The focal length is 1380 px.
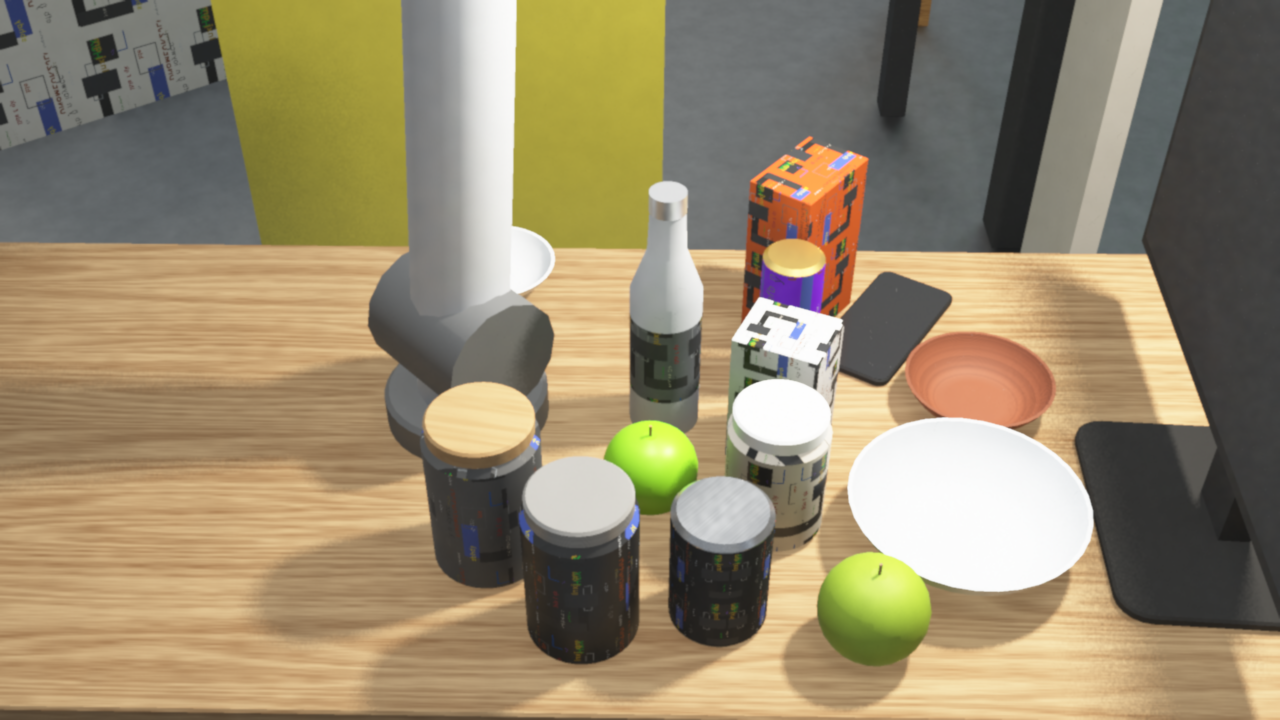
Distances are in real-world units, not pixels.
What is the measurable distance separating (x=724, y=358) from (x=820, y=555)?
0.251 meters

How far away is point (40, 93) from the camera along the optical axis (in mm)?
3221

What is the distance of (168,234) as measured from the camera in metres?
2.968

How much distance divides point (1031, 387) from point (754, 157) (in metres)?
2.062

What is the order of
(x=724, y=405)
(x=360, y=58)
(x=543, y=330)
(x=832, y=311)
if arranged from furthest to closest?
(x=360, y=58) > (x=832, y=311) > (x=724, y=405) > (x=543, y=330)

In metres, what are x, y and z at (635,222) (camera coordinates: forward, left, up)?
(2.388, 0.008, 0.238)

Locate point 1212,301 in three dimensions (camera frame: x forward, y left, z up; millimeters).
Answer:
(1093, -454, 46)

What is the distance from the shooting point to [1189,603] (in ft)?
3.396

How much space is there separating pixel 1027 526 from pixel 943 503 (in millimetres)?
68

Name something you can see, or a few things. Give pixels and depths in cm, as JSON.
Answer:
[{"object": "bowl", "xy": [980, 379], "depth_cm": 124.3}]

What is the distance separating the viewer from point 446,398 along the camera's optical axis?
101.1 cm

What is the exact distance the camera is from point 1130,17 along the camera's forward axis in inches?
79.14

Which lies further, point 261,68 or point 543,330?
point 261,68

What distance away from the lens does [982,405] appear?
1216 mm

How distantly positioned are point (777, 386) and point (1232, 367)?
0.344 metres

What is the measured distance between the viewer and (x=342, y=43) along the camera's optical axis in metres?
2.178

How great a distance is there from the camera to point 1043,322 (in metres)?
1.314

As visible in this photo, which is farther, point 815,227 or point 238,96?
point 238,96
